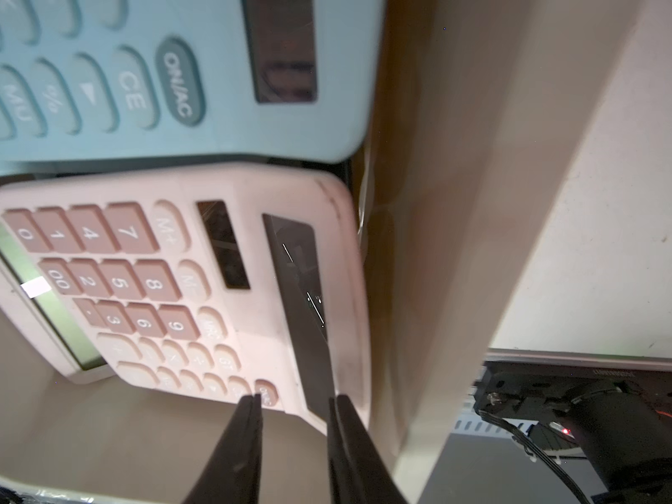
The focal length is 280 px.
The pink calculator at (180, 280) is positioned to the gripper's left.
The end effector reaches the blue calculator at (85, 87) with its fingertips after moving 6.2 centimetres left, 9.1 centimetres up and 2.8 centimetres forward.
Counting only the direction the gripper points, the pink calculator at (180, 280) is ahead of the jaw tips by 3.3 centimetres.
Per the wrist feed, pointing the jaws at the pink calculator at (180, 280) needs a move up.
